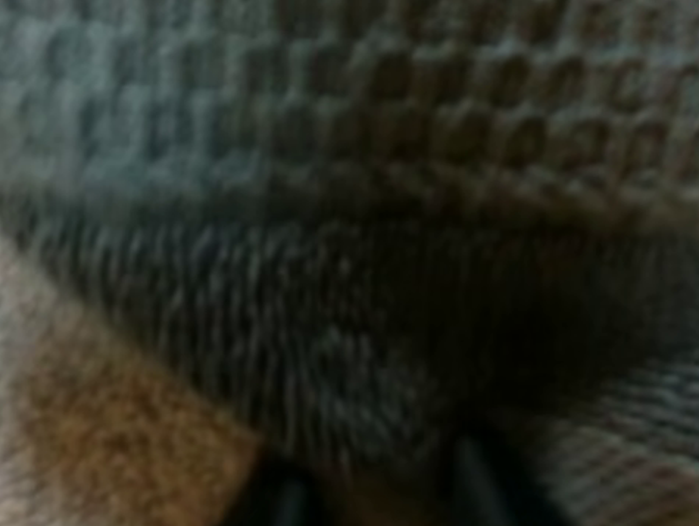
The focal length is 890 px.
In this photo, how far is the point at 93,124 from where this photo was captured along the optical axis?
4.84 inches

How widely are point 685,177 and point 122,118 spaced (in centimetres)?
8.3

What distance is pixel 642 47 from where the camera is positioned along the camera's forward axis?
13.1 cm

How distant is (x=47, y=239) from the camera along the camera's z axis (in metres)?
0.130

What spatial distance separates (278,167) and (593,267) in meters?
0.052

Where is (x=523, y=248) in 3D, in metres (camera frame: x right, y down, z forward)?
(0.026, -0.002, 0.137)

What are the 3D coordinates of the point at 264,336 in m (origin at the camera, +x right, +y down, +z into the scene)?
(-0.013, 0.011, 0.133)

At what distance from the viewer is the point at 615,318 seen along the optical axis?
0.143 m

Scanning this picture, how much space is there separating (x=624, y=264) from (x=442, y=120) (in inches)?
1.50

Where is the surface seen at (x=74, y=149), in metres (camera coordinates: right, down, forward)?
(-0.038, -0.016, 0.124)

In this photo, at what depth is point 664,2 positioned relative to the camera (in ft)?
0.428

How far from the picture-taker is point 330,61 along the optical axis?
0.123 m

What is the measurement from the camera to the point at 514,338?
0.141m

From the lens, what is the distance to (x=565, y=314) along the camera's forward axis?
142 millimetres

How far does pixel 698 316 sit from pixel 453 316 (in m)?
0.040

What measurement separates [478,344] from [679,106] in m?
0.046

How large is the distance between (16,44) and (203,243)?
1.44 inches

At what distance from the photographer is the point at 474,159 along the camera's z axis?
5.15 inches
